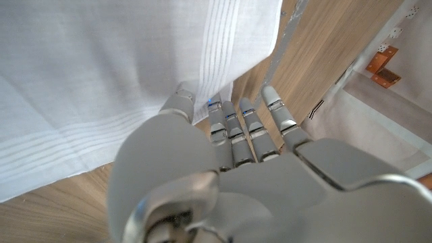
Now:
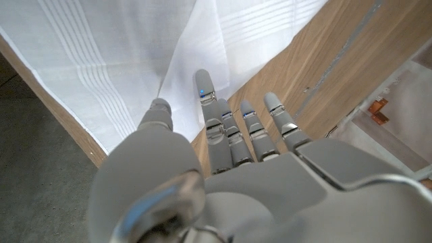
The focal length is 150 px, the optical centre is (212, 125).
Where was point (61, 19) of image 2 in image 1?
out of view
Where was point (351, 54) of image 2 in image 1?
out of view
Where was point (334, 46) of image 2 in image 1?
out of view
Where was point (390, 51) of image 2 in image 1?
out of view
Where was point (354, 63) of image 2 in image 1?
out of view
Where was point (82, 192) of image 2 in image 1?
out of view
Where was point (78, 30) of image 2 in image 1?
out of view
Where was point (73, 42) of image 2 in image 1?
out of view
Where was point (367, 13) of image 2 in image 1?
out of view
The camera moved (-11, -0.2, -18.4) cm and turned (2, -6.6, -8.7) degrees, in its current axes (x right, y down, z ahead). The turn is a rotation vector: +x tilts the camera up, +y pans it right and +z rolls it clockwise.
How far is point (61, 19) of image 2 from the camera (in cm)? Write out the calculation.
Same point in image 1: out of view, so can't triangulate
Depth by eye ≈ 13.2 cm
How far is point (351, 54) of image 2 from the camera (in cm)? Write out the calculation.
Same point in image 1: out of view, so can't triangulate
Depth by eye ≈ 29.4 cm
